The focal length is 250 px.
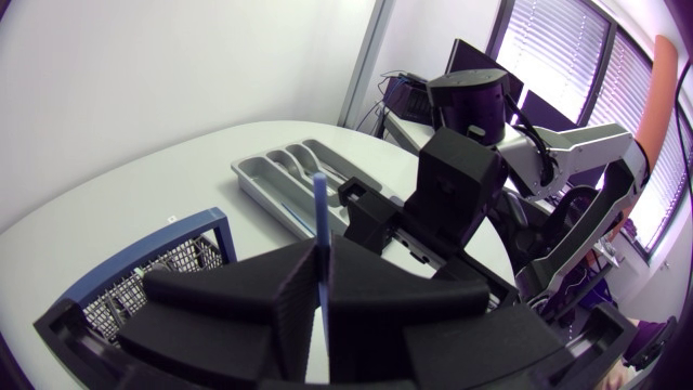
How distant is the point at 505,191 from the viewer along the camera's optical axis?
982mm

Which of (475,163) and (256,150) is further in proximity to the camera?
(256,150)

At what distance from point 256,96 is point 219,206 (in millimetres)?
483

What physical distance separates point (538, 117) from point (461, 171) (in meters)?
1.661

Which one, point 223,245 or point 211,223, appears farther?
point 223,245

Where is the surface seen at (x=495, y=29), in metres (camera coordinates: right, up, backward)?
(1.376, 1.271, -1.511)

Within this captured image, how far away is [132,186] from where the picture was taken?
420 mm

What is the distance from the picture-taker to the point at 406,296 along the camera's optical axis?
38mm

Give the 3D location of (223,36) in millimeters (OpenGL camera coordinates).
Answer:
(-321, 400, -563)

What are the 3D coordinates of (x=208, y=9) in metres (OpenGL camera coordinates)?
(-0.335, 0.438, -0.468)

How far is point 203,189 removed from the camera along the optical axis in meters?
0.494

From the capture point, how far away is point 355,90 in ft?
3.049

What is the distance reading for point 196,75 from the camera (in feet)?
1.847

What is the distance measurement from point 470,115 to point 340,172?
53.5cm

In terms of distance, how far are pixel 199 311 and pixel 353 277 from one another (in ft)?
0.116

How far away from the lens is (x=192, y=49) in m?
0.505

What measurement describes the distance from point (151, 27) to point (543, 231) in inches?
59.21

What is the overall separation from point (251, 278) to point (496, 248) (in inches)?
29.51

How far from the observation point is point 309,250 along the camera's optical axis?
86 millimetres

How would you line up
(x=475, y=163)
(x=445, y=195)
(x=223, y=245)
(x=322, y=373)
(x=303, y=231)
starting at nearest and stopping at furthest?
(x=475, y=163) → (x=445, y=195) → (x=223, y=245) → (x=322, y=373) → (x=303, y=231)

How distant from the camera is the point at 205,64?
0.567 m

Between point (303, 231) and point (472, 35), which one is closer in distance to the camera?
point (303, 231)

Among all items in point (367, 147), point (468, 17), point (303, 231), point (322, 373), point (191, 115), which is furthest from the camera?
point (468, 17)
